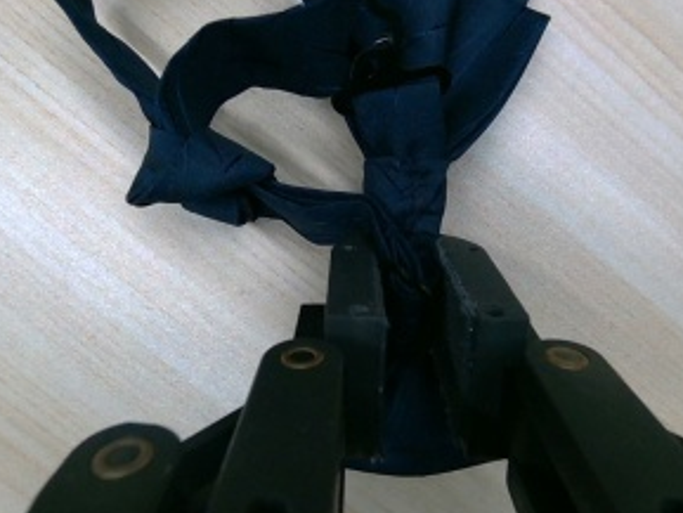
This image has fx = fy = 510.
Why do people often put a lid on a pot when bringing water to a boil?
A lid traps heat, so the water boils faster.
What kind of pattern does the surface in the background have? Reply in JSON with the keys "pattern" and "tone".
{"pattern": "wood grain streaks", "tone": "light"}
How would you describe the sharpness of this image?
Slightly soft and low-resolution
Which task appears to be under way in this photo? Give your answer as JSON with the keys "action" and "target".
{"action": "gripping", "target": "dark blue fabric item"}
Is pixel <256, 31> or is pixel <187, 433> the farther one from the camera?
pixel <187, 433>
Give me the direct distance from the desk @ <36, 317> to pixel <157, 46>.
0.067 m
